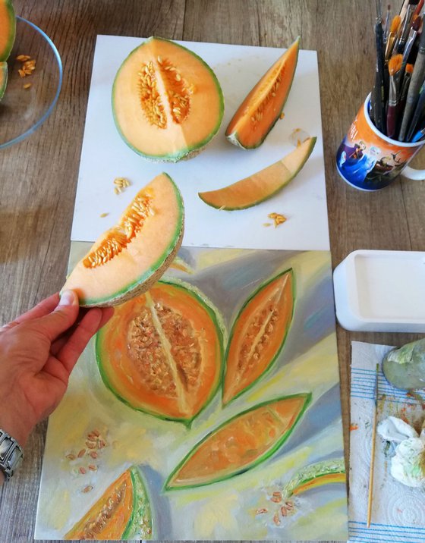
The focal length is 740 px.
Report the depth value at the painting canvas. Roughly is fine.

77 centimeters

